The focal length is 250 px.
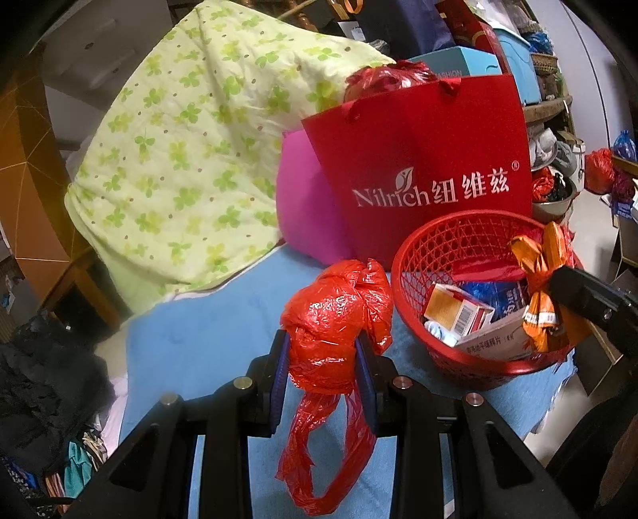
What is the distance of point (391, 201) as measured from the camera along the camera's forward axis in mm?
352

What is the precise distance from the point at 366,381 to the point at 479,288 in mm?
276

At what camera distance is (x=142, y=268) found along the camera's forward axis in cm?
83.4

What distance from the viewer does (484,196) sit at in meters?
0.279

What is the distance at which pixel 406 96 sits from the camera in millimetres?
221

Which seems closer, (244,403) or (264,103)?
(244,403)

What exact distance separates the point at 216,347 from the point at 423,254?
0.479 m

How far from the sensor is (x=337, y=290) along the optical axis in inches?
4.95

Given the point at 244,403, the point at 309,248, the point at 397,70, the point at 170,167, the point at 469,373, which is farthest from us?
the point at 170,167

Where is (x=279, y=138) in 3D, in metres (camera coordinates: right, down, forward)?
(-0.131, -0.463, 0.743)

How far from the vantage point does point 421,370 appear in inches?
11.39

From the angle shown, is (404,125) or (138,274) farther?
(138,274)

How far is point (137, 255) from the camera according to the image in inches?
31.77

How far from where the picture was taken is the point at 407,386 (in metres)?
0.075

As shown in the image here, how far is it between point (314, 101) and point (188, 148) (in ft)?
2.020

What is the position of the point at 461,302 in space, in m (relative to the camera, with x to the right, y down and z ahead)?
(0.165, 0.033, 0.247)

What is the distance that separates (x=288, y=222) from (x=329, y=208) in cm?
16.6
